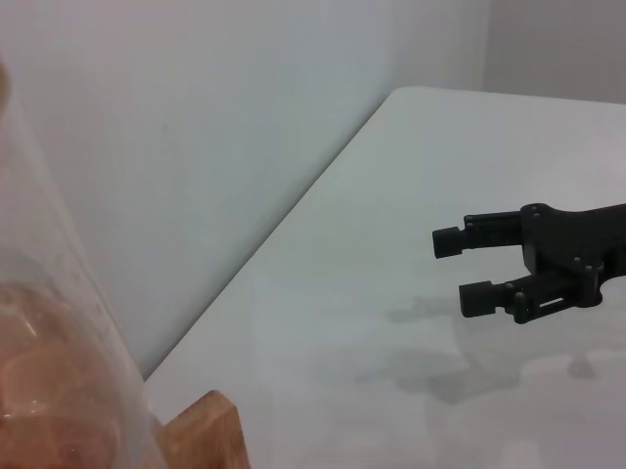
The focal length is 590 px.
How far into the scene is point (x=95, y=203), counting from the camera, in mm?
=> 383 millimeters
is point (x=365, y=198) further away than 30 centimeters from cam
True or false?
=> True
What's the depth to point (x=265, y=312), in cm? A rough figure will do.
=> 48 centimeters
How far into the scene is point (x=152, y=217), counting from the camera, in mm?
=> 432 millimeters
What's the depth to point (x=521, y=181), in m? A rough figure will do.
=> 0.60 meters
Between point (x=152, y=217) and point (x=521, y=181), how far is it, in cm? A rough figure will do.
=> 37 centimeters
